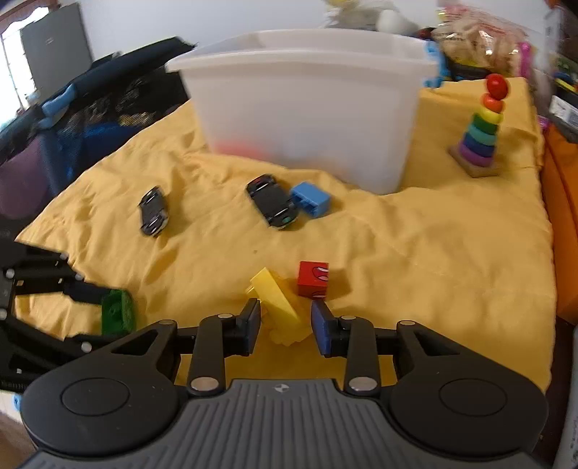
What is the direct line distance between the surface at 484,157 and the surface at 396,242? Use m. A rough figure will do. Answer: Looks like 0.19m.
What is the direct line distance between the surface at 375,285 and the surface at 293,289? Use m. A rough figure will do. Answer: Looks like 0.06m.
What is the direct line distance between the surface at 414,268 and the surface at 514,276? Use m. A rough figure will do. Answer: Looks like 0.09m.
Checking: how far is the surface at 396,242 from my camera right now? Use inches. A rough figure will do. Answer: Maybe 8in.
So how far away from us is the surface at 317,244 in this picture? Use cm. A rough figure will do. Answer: The depth is 21cm.
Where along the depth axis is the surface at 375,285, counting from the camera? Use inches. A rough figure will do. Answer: I'd say 7in.
